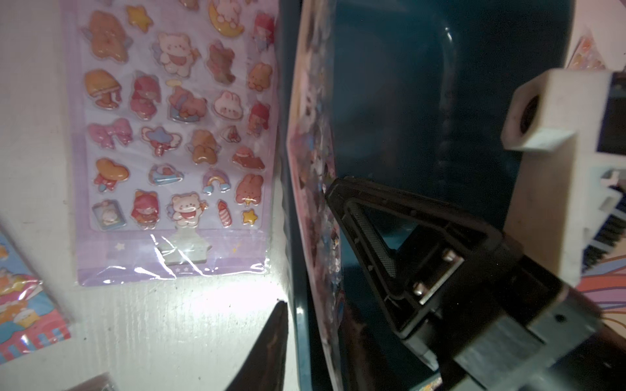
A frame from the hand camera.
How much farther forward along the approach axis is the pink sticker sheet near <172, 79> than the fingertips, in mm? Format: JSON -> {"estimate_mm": 61}
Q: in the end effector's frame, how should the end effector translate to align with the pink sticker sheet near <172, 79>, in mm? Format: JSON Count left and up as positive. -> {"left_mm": 71, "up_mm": 86}
